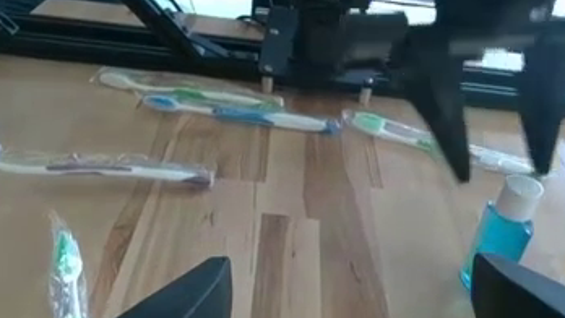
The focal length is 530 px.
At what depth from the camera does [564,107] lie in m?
0.305

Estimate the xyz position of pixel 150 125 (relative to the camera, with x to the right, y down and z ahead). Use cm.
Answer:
(-12.1, -3.0, 49.4)

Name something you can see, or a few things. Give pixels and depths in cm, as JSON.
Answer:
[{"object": "table", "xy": [349, 289], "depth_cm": 34.9}]

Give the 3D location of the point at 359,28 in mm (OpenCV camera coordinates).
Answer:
(42, -70, 285)

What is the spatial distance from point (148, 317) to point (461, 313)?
309 mm

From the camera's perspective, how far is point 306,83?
582 millimetres

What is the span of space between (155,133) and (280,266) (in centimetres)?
19.3

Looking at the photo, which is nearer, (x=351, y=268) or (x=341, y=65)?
(x=341, y=65)

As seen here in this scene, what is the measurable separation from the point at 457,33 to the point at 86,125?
336mm

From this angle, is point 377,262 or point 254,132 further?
point 254,132

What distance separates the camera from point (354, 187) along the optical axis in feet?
1.463

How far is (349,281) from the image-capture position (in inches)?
13.97

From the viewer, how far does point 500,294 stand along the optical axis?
0.090 m

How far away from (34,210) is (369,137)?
0.977ft

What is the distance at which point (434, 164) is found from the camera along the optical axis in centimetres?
48.6

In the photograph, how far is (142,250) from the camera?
0.362m

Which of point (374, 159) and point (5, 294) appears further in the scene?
point (374, 159)

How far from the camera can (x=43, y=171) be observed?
41.7cm
